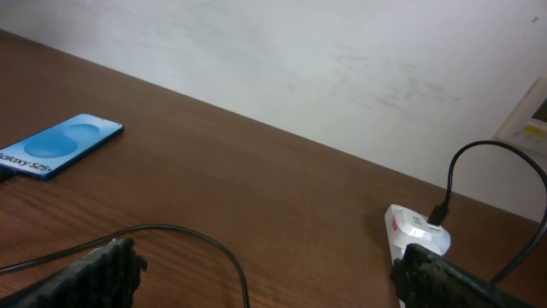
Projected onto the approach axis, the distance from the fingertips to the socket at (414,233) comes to 198 millimeters.
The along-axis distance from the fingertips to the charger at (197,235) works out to 172 millimeters.
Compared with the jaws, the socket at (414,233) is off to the right.
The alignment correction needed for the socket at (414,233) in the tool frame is 175 millimeters to the right and 159 millimeters down.
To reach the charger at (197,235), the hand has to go left.
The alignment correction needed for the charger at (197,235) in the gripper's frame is 84 millimeters to the left and 142 millimeters down.
